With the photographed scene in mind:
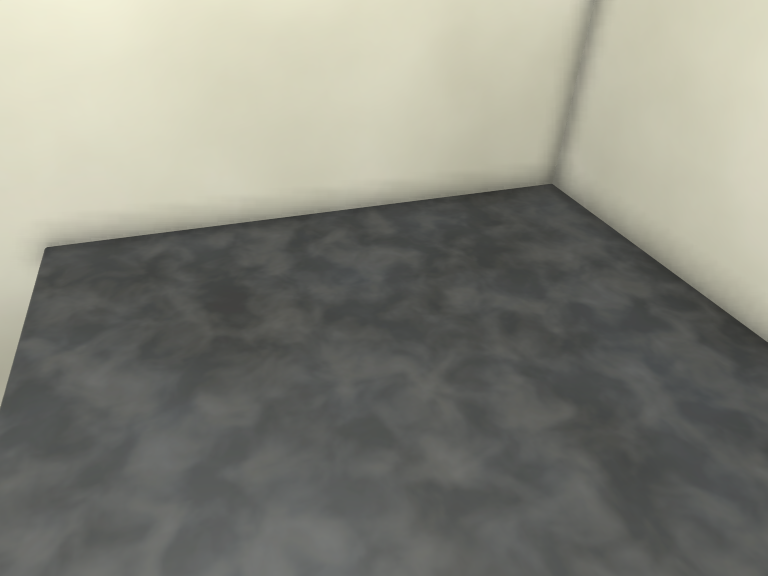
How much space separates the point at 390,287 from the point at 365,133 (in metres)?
0.222

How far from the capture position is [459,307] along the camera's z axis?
0.583 m

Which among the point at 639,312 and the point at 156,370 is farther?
the point at 639,312

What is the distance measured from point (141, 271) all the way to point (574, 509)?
49.7cm

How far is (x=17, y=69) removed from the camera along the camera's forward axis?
0.545 meters

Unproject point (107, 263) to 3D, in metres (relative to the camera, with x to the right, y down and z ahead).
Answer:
(-0.315, -0.028, 0.626)

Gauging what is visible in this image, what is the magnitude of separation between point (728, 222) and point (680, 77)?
0.553 ft

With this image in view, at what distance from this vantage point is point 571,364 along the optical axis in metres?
0.517

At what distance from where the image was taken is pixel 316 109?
66.7 cm

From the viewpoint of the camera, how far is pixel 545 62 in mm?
733

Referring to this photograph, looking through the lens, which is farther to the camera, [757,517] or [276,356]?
[276,356]

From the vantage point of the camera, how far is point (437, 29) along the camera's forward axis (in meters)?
0.661

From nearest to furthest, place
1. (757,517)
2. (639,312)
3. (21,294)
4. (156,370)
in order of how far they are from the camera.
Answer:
1. (757,517)
2. (156,370)
3. (639,312)
4. (21,294)

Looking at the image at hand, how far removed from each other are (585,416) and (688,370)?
0.427ft

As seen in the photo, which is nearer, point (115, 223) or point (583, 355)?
point (583, 355)

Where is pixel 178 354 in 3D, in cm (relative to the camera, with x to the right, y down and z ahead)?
(-19.0, 6.1, 50.9)

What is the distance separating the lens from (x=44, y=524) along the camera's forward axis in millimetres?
369

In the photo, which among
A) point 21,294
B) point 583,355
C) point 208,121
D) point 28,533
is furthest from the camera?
point 21,294

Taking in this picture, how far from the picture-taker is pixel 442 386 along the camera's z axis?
0.488 metres

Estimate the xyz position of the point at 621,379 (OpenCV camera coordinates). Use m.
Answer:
(0.217, 0.084, 0.503)

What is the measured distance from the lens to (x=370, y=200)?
763mm

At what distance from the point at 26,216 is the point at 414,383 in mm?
484

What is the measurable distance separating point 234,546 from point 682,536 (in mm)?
305
